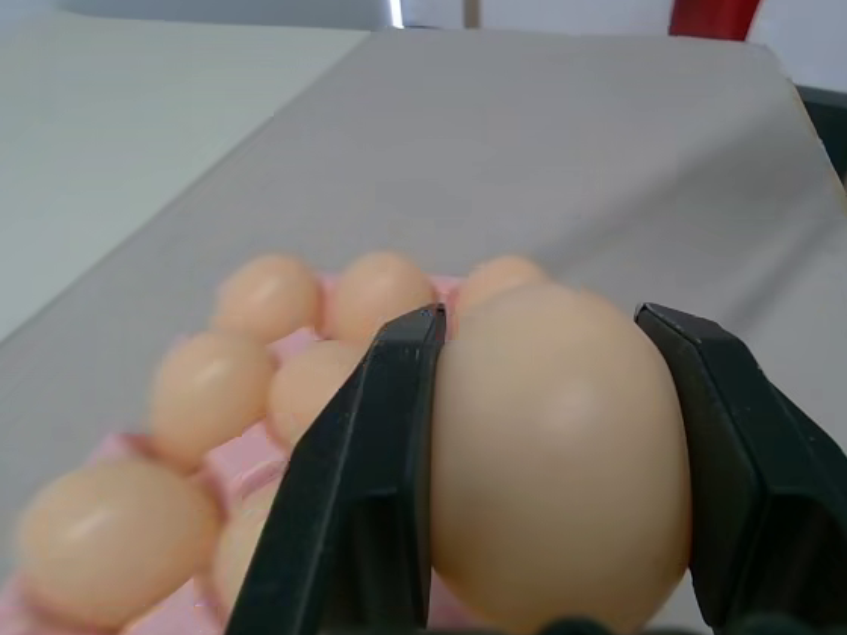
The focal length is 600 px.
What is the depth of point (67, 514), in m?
0.136
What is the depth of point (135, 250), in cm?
30.3
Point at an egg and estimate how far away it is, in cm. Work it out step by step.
Pixel: (118, 532)
Endpoints: (62, 478), (160, 599)
Size in the image = sqrt((160 - 62)^2 + (599 - 478)^2) = 156 px
True size: about 3.8 cm
Distance from the camera = focal length * true size / size in the image = 600 * 3.8 / 156 = 14.6 cm
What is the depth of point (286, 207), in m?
0.332
